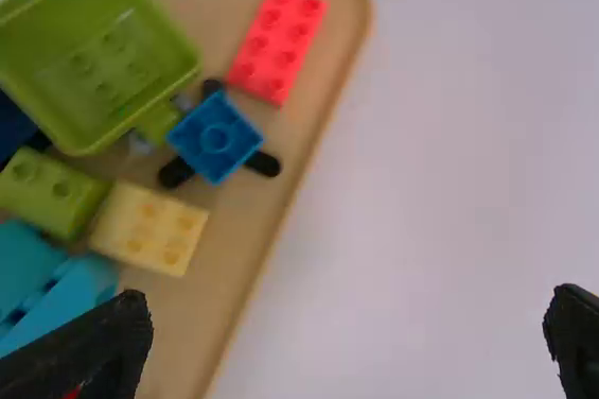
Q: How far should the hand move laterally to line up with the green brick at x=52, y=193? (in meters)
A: Something like 0.12 meters to the left.
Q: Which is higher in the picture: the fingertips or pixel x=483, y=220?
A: Pixel x=483, y=220 is higher in the picture.
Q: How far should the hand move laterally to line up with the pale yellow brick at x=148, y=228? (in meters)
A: Something like 0.09 meters to the left.
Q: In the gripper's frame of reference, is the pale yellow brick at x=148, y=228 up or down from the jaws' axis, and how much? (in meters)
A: You'd move 0.04 meters down.
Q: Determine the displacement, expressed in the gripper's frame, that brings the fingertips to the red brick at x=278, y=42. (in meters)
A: Go 0.04 meters to the left, 0.03 meters up and 0.15 meters forward.
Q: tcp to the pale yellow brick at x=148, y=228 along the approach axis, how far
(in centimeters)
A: 8 centimeters.
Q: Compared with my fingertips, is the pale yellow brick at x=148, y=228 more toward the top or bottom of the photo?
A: The pale yellow brick at x=148, y=228 is nearer the top of the photo than the fingertips.
